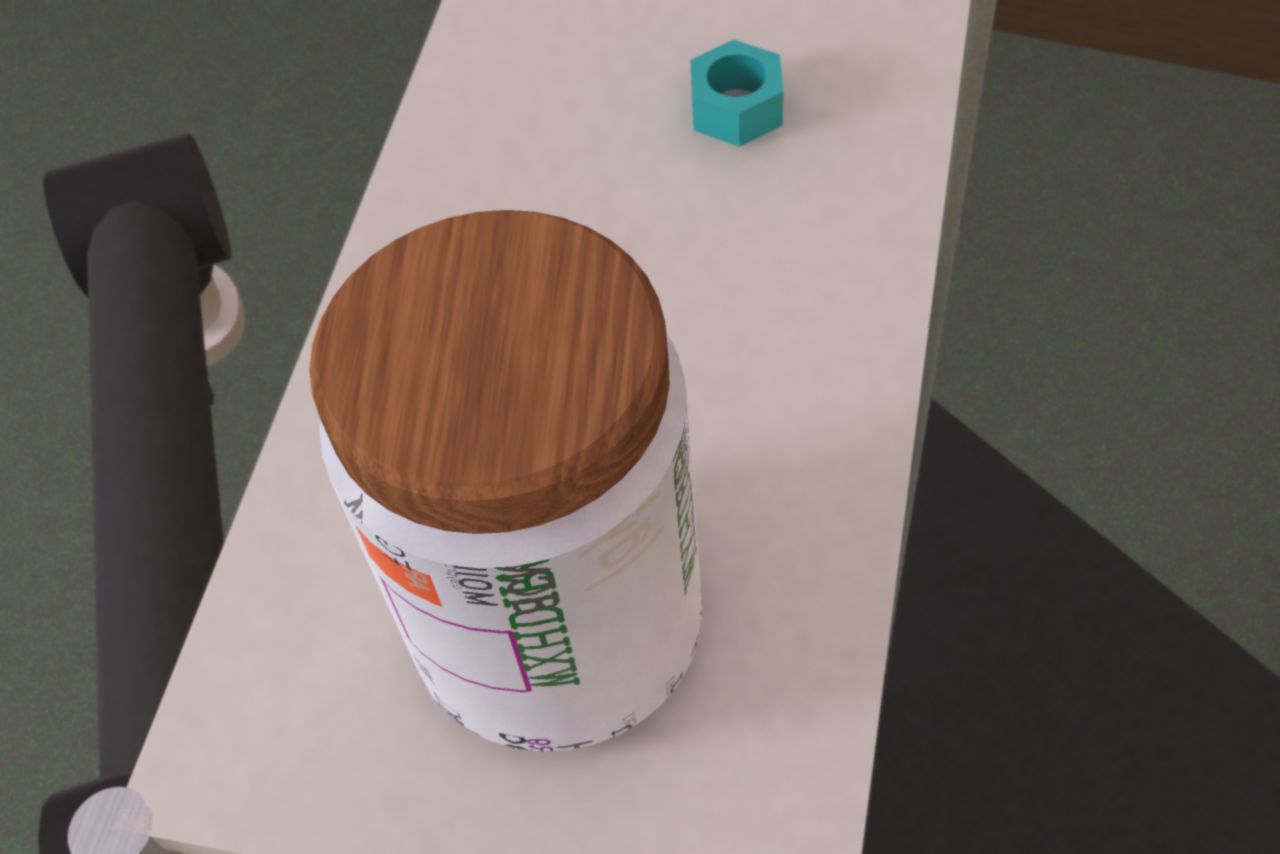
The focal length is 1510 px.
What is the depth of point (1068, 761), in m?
1.02
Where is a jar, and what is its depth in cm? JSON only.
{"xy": [517, 471], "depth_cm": 24.2}
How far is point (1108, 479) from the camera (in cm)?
207.8
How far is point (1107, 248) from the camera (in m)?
2.30
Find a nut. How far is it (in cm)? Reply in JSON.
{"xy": [736, 74], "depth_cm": 43.6}
